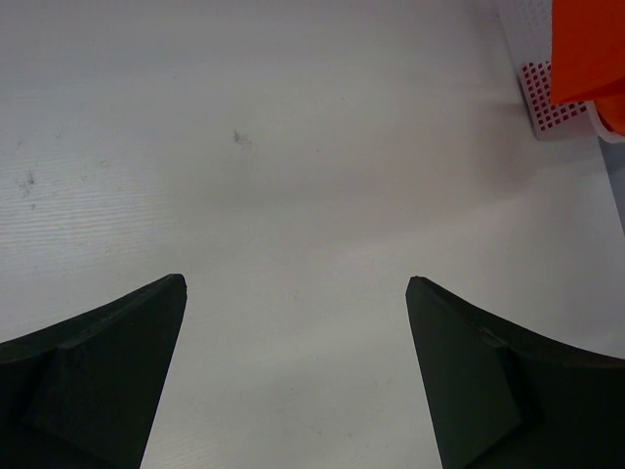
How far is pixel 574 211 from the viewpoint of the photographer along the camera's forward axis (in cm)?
59.4

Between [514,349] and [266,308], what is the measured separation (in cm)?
32.5

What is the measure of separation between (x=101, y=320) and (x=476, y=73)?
605mm

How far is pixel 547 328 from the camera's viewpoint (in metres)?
0.54

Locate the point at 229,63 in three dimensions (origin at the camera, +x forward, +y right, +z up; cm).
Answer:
(41.0, -8.6, 19.1)

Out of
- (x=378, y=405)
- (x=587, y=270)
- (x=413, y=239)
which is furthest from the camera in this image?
(x=587, y=270)

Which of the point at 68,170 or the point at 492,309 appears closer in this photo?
the point at 68,170

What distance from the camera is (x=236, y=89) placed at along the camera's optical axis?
1.341 ft

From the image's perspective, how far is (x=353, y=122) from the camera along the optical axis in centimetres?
45.9

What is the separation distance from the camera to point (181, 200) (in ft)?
1.22

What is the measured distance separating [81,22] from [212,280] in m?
0.28

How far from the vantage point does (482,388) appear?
85 millimetres

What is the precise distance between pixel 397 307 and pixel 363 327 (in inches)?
2.02

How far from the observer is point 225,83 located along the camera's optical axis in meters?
0.41

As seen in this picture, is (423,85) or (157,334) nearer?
(157,334)

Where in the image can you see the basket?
[547,103]

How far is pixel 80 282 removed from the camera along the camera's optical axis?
32.9 centimetres

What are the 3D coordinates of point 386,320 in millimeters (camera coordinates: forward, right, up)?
(438, 89, -92)
